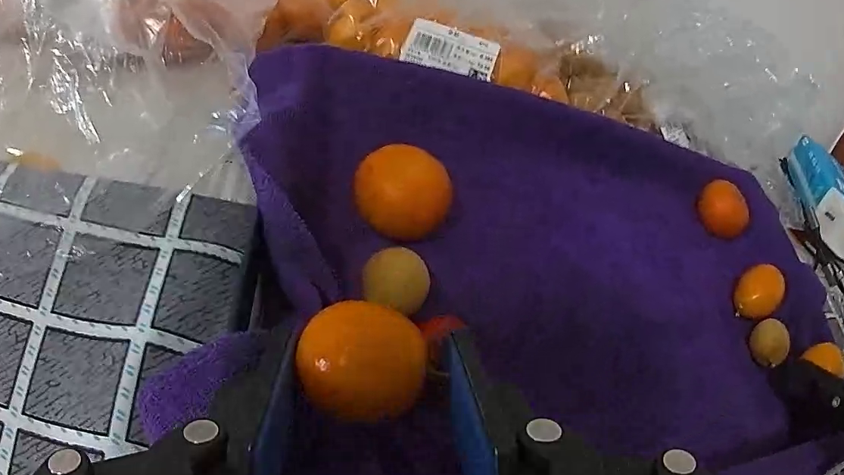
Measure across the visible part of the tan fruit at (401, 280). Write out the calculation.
Real span ≈ 2.3 cm
Edge pixels: (364, 265), (429, 291)
Span in pixels = sqrt((429 - 364)^2 + (291 - 265)^2) = 70 px
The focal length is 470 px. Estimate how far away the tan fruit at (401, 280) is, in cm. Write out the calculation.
Distance from the camera = focal length * real span / span in pixels = 470 * 2.3 / 70 = 15.4 cm
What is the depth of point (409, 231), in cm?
17.9
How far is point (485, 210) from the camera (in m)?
0.213
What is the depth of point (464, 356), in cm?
10.3
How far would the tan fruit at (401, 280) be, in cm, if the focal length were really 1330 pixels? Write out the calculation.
Distance from the camera = focal length * real span / span in pixels = 1330 * 2.3 / 70 = 43.7 cm
